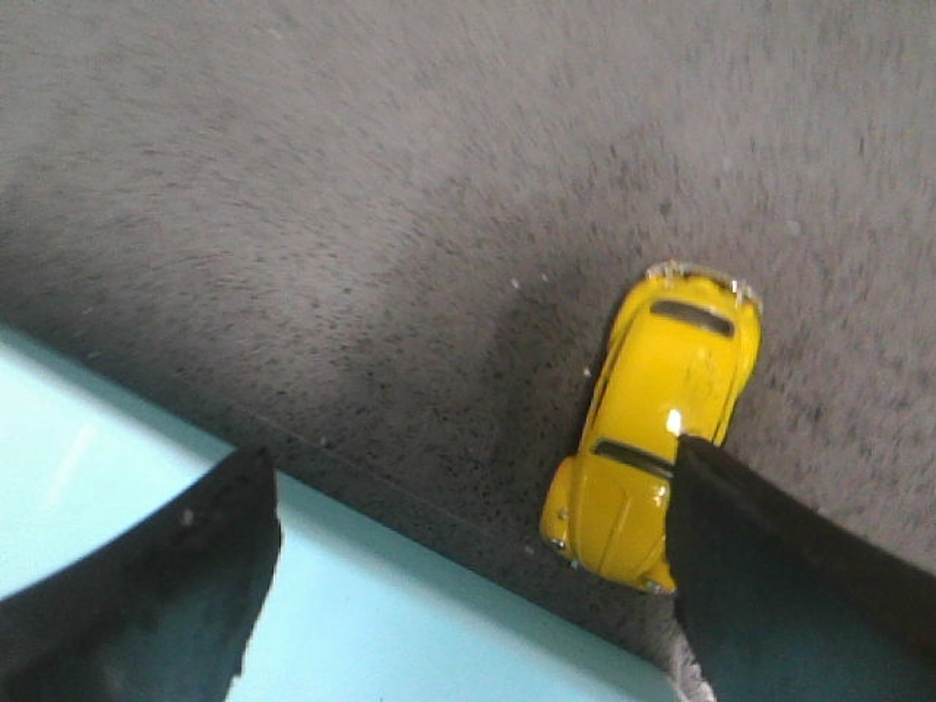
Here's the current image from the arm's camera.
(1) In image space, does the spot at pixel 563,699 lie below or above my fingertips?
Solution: Below
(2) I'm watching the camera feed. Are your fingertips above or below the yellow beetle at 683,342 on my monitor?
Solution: Below
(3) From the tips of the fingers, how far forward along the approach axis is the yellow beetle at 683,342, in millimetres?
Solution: 95
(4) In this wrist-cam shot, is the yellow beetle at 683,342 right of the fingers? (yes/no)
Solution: Yes
